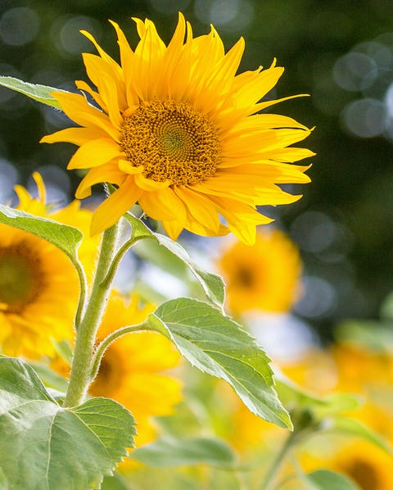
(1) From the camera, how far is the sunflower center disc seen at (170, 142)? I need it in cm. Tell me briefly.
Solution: 78.1 centimeters or so.
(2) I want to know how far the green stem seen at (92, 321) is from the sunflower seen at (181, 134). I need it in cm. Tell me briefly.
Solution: I get 15.4 centimeters.
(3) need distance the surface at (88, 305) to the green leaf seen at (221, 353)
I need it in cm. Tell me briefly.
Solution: Approximately 8.4 centimeters.
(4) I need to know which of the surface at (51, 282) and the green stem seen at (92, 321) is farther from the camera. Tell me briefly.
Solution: I think the surface at (51, 282).
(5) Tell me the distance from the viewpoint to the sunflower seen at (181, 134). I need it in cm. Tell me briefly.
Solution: It's 79.0 centimeters away.
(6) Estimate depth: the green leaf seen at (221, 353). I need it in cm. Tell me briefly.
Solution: The depth is 70.6 centimeters.
